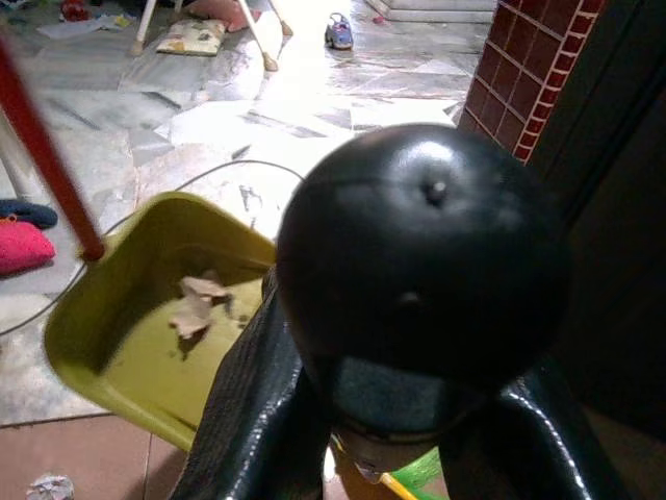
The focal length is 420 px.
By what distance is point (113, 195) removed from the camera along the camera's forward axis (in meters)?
1.220

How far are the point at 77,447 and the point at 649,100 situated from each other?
99.1 centimetres

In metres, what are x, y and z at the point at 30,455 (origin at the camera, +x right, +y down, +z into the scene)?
(-0.521, 0.358, 0.736)

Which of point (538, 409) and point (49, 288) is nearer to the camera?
point (538, 409)

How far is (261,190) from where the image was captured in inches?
50.83

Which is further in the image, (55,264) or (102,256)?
(55,264)

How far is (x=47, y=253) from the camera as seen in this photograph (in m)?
0.999

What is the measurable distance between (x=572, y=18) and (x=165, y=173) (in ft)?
3.801

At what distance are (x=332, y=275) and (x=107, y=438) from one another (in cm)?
88.7

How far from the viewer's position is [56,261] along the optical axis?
40.35 inches

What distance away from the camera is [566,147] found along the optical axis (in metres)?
0.527

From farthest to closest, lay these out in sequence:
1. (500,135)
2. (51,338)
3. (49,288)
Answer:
1. (49,288)
2. (500,135)
3. (51,338)

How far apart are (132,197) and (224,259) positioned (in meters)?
0.799

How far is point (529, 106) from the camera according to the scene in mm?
532

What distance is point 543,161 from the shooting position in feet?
1.802

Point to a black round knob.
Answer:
(421, 244)

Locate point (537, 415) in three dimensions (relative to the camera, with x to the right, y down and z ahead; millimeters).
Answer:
(29, 24, 61)

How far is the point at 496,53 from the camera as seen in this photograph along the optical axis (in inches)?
23.11
